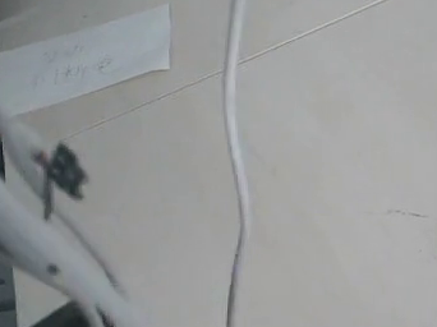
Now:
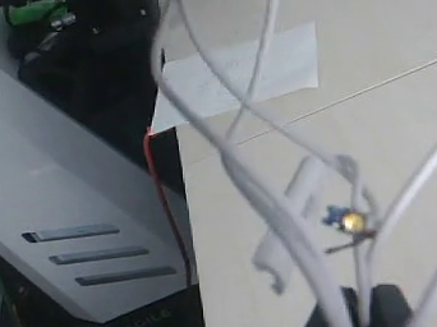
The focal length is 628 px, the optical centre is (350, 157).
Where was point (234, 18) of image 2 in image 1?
[80, 3]
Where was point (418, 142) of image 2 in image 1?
[279, 119]
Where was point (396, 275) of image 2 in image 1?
[250, 263]
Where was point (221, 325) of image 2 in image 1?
out of view
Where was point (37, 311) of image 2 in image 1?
out of view
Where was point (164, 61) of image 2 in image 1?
out of view
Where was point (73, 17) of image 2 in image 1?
out of view
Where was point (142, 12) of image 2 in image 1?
out of view
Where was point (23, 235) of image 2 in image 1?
out of view
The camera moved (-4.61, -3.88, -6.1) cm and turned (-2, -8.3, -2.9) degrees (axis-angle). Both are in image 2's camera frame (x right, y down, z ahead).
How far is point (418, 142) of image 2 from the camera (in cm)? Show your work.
In image 1: (279, 119)
Lens distortion: small
With the camera's turn undone = (279, 119) rotated by (2, 8.3, 2.9) degrees = (373, 96)
Disparity in y = 96 − 142 = -46 px
Pixels from centre = 96 − 157 = -61 px
Depth = (focal length × move down − pixels from centre × move ahead) ÷ disparity = (628 × (-3.88) − (-61) × (-6.1)) ÷ (-46) = (-2436.64 − 372.1) ÷ (-46) = -2808.74 ÷ (-46) = 61.1 cm
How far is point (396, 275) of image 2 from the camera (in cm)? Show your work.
In image 1: (250, 263)
Lens distortion: small
With the camera's turn undone = (250, 263) rotated by (2, 8.3, 2.9) degrees = (337, 237)
Disparity in x = 337 − 396 = -59 px
Pixels from centre = 337 − 350 = -13 px
Depth = (focal length × move right − pixels from centre × move ahead) ÷ disparity = (628 × (-4.61) − (-13) × (-6.1)) ÷ (-59) = (-2895.08 − 79.3) ÷ (-59) = -2974.38 ÷ (-59) = 50.4 cm
